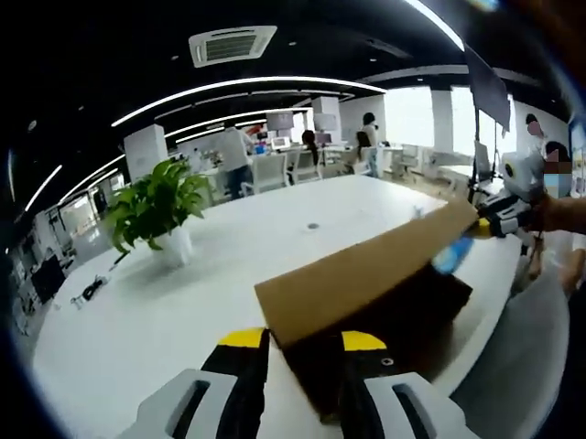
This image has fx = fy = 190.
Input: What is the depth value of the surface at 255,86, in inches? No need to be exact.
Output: 143
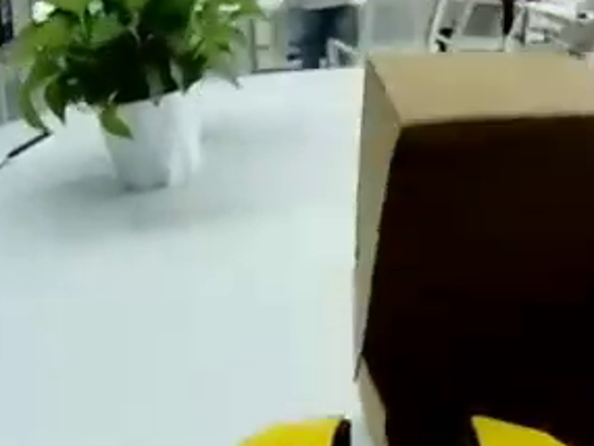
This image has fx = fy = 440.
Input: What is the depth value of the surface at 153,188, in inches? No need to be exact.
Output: 24
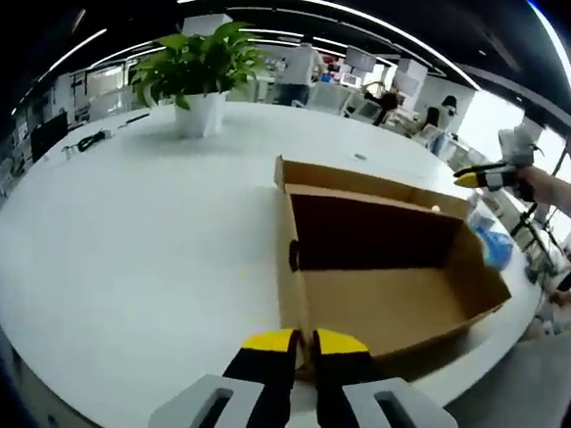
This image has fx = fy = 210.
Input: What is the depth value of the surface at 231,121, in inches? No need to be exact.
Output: 26
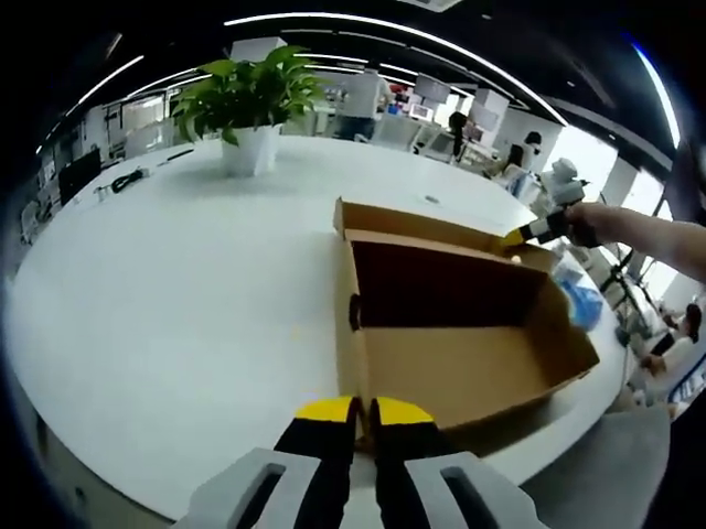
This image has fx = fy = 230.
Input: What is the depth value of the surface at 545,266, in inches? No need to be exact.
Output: 11
